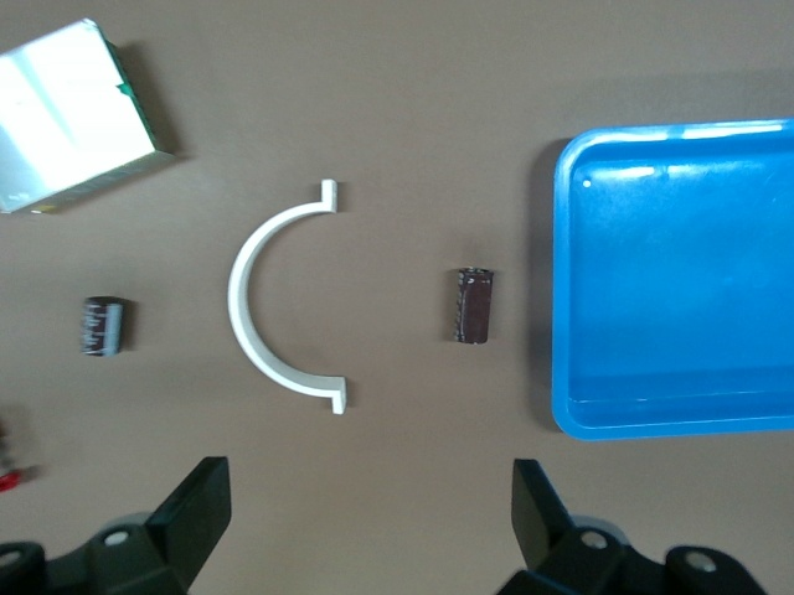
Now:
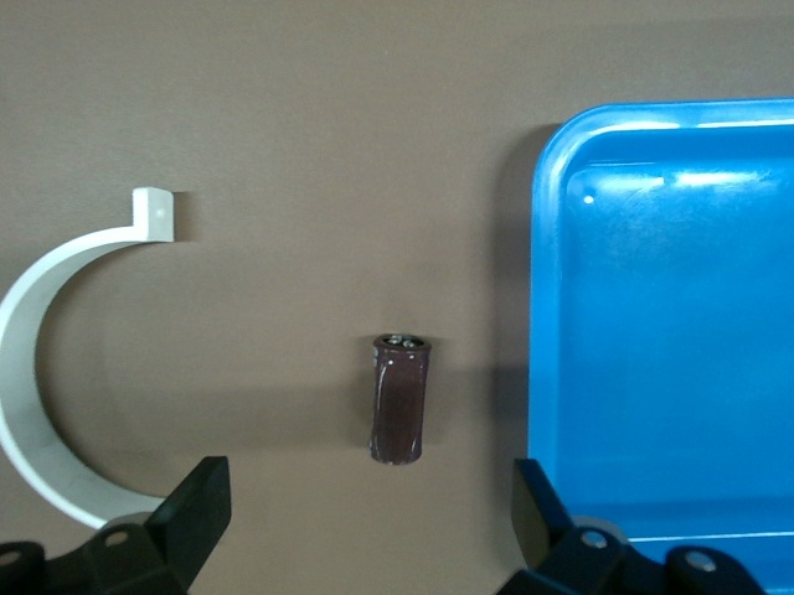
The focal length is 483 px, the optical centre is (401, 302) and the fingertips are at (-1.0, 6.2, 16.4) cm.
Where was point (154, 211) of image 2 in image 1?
[333, 193]
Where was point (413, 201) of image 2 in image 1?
[481, 186]
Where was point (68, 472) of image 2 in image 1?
[269, 357]
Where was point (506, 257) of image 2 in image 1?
[537, 219]
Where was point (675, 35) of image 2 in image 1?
[639, 84]
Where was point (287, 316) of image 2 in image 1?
[404, 258]
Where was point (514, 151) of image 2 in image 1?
[541, 155]
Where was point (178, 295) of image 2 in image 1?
[337, 245]
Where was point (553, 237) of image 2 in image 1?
[566, 207]
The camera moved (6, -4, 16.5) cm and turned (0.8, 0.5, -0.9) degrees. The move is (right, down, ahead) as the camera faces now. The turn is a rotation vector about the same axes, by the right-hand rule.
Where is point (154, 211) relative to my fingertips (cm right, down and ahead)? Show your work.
In image 1: (333, 193)
Lens distortion: small
With the camera's turn undone = (333, 193) rotated by (-0.8, -0.5, 0.9) degrees = (331, 199)
Shift in x = 331 - 154 = 177 px
Pixels from centre = 331 - 401 = -70 px
Depth = (focal length · move right - pixels from centre · move ahead) / shift = (483 · 6 - (-70) · 16.5) / 177 = (2898 - (-1155)) / 177 = 4053 / 177 = 22.9 cm
Right of the camera = (x - centre x) · depth / focal length = (154 - 401) · 22.9 / 483 = -11.7 cm
Down from the camera = (y - centre y) · depth / focal length = (211 - 302) · 22.9 / 483 = -4.3 cm
From the fingertips = (right, down, depth) - fingertips = (-11.7, -4.3, 22.9) - (-1.0, 6.2, 16.4) = (-10.7, -10.5, 6.5) cm
Between the fingers? no
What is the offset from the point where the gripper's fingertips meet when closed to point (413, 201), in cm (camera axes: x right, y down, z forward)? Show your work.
In image 1: (481, 186)
Lens distortion: small
With the camera's turn undone = (481, 186) rotated by (-0.8, -0.5, 0.9) degrees = (478, 194)
Shift in x = 478 - 413 = 65 px
Pixels from centre = 478 - 401 = 77 px
Depth = (focal length · move right - pixels from centre · move ahead) / shift = (483 · 6 - 77 · 16.5) / 65 = (2898 - 1270.5) / 65 = 1627.5 / 65 = 25.0 cm
Right of the camera = (x - centre x) · depth / focal length = (413 - 401) · 25.0 / 483 = 0.6 cm
Down from the camera = (y - centre y) · depth / focal length = (201 - 302) · 25.0 / 483 = -5.2 cm
From the fingertips = (right, down, depth) - fingertips = (0.6, -5.2, 25.0) - (-1.0, 6.2, 16.4) = (1.6, -11.4, 8.6) cm
Between the fingers? no
